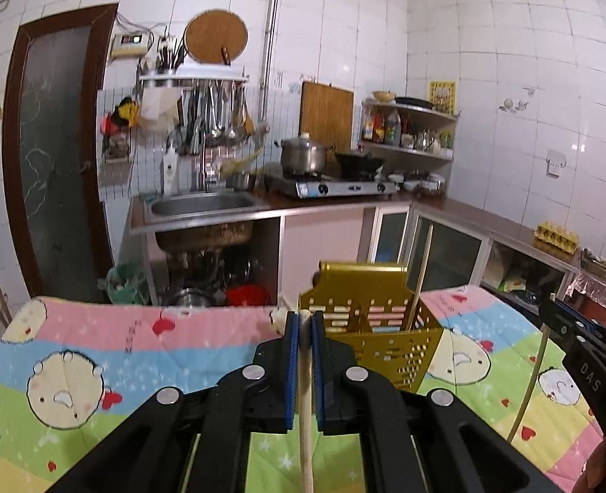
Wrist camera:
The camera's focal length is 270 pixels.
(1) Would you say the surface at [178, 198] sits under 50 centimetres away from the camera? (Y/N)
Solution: N
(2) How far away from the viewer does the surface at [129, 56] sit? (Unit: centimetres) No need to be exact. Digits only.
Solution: 93
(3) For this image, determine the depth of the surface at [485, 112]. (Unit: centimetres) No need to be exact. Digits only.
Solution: 149
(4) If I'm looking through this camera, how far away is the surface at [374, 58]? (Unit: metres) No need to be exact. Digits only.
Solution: 1.74
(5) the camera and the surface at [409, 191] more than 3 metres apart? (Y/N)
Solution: N
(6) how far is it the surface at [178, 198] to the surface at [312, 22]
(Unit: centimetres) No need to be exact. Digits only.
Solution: 143
